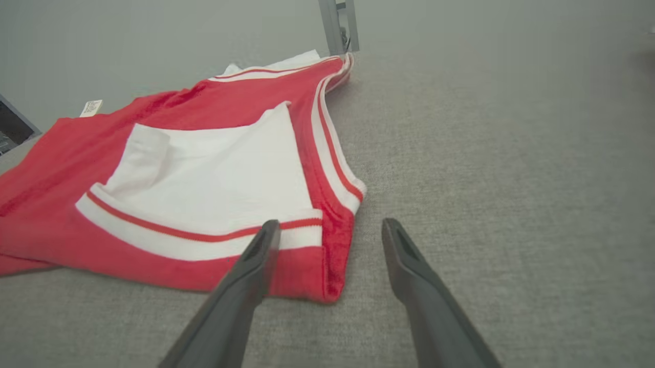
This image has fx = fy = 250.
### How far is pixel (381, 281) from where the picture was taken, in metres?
0.105

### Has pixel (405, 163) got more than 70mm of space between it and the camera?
yes

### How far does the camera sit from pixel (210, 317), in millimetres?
64

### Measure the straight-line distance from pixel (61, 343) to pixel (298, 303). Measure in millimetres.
131

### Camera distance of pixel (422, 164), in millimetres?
140

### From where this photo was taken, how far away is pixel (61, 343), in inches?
4.9

